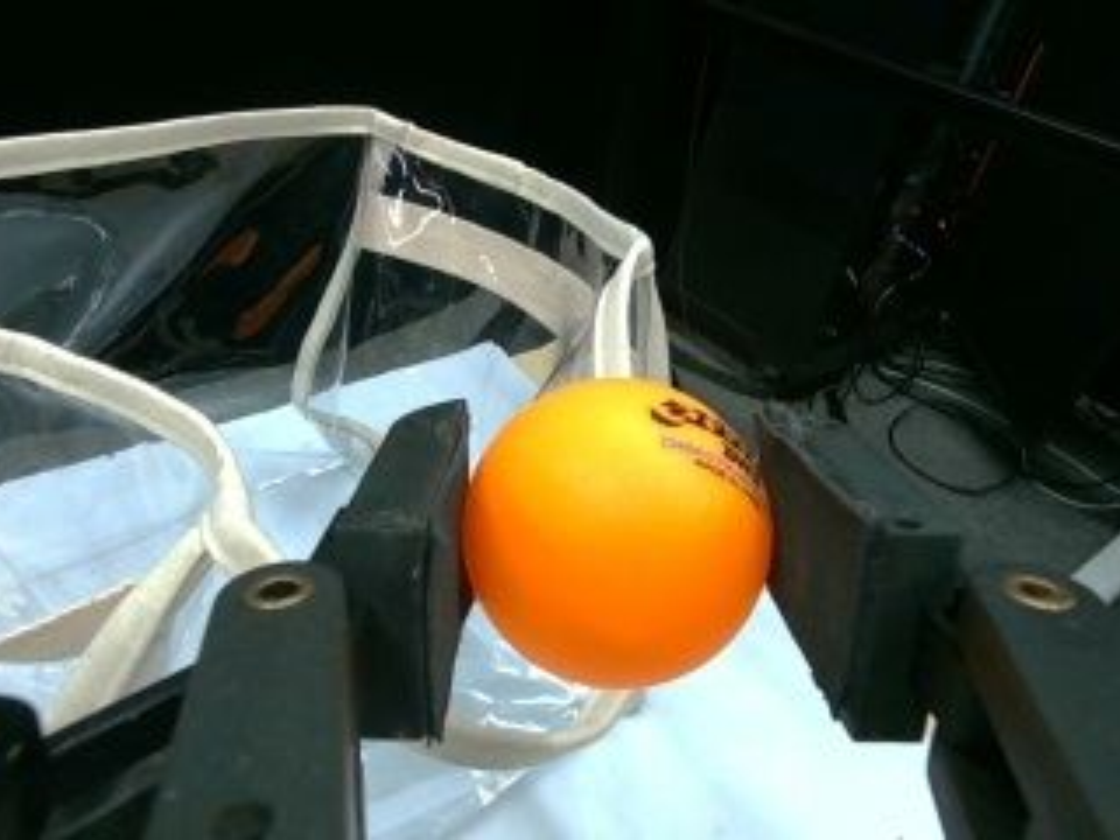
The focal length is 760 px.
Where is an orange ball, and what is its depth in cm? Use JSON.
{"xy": [617, 533], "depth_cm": 8.3}
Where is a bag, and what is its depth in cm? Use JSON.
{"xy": [141, 313], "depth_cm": 30.1}
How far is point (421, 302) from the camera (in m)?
0.36
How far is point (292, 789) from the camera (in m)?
0.05
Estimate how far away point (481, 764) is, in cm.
13.3
